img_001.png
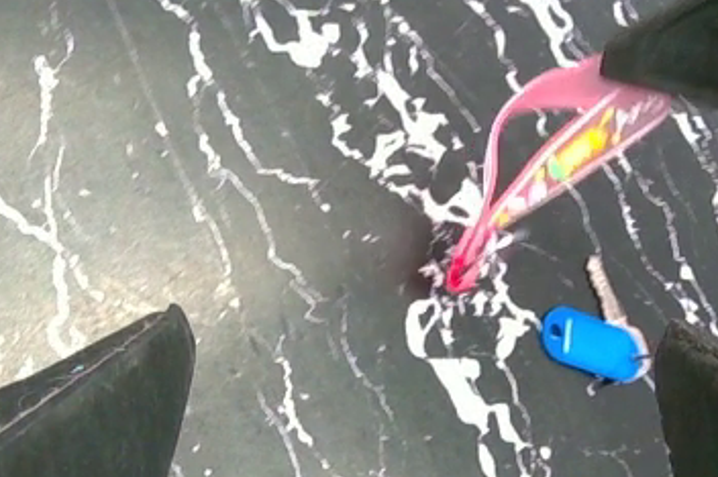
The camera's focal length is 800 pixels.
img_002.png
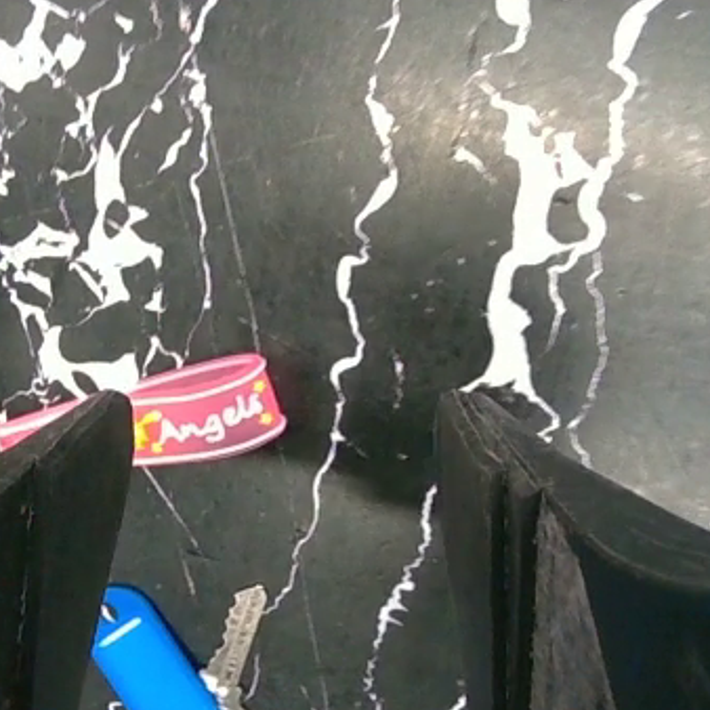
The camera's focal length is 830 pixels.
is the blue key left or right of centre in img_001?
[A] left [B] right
[B] right
